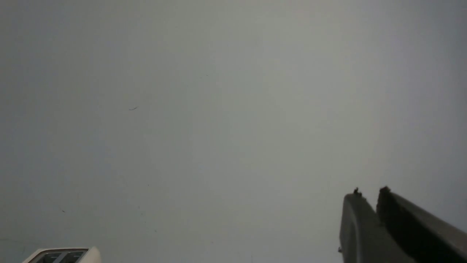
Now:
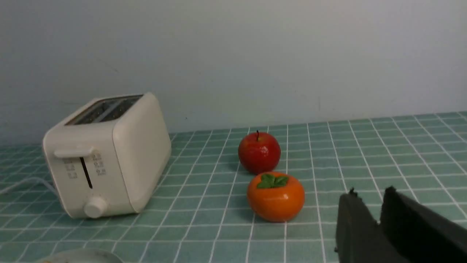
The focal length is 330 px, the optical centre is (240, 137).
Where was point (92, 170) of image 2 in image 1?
out of view
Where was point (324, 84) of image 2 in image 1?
[260, 249]
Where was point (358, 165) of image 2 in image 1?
out of view
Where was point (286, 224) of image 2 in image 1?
out of view
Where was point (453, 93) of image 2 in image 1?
out of view
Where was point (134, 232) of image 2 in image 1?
out of view
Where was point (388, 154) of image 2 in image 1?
out of view
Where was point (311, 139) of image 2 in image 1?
out of view
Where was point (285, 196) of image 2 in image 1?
out of view
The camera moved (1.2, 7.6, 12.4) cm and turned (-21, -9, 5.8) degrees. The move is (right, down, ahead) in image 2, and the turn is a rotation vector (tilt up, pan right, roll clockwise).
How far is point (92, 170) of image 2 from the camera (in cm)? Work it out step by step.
Match in image 1: out of view, so can't triangulate
Estimated depth ≈ 48.7 cm
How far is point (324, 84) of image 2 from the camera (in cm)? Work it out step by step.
Match in image 1: (260, 249)
Lens distortion: small
Corrected for the turn = (260, 249) rotated by (21, 9, -5.8) degrees = (316, 120)
Disparity in y = 120 - 84 = 36 px
Pixels from centre = 120 - 137 = -17 px
Depth = (focal length * move down - pixels from centre * move ahead) / disparity = (330 * 7.6 - (-17) * 12.4) / 36 = (2508 - (-210.8)) / 36 = 2718.8 / 36 = 75.5 cm
